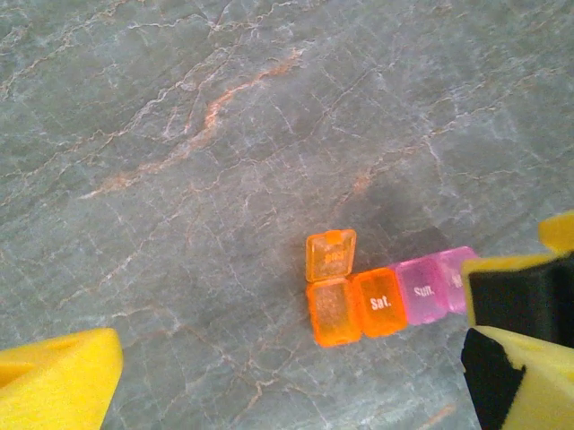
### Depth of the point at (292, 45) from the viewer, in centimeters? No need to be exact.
Around 25 centimeters

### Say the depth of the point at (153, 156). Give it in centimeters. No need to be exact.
Around 23 centimeters

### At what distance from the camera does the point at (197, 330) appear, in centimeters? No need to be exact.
Around 23 centimeters

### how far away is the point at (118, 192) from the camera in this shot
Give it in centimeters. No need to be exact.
Around 23 centimeters

